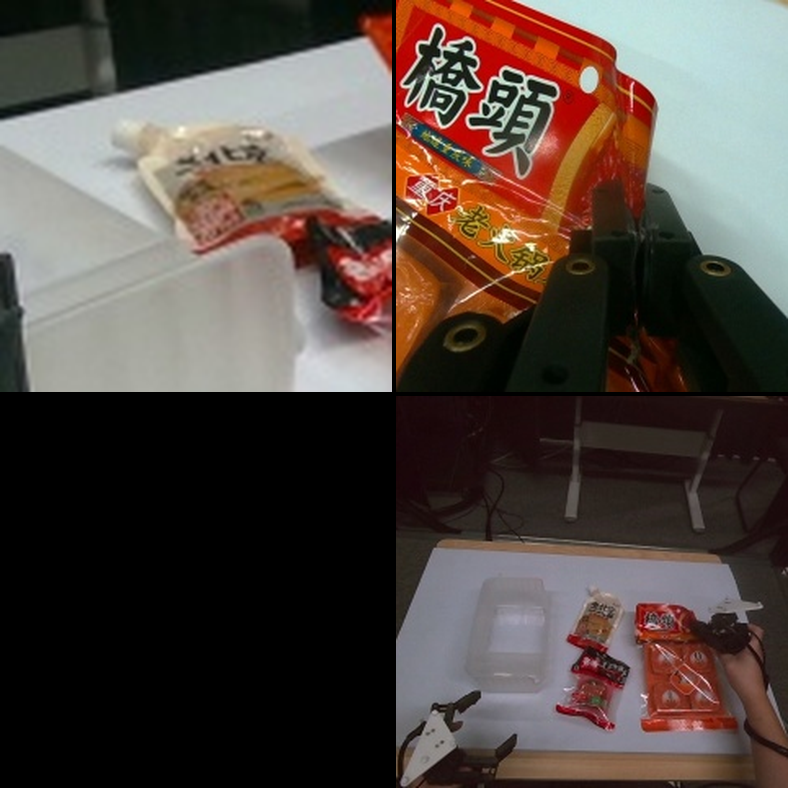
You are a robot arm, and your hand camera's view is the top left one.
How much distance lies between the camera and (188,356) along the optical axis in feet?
0.58

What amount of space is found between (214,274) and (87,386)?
0.03m

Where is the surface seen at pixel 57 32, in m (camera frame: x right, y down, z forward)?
(-0.305, -0.375, 1.995)

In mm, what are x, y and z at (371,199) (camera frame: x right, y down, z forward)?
(91, 2, 414)

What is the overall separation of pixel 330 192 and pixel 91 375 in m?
0.26

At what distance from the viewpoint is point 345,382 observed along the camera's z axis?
275mm

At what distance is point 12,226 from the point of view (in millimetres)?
361

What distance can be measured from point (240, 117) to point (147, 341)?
0.39 m

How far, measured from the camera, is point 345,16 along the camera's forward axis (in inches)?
65.79

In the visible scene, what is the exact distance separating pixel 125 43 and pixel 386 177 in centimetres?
218.0

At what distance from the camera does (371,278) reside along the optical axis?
1.015 feet

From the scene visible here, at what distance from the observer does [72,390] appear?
0.16 metres

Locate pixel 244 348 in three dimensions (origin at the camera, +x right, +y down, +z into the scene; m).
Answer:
(0.012, 0.036, 0.189)

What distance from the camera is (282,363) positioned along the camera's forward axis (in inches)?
7.90

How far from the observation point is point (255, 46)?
9.229 ft

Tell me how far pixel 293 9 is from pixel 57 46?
55.6cm

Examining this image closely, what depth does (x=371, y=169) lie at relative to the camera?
0.45m
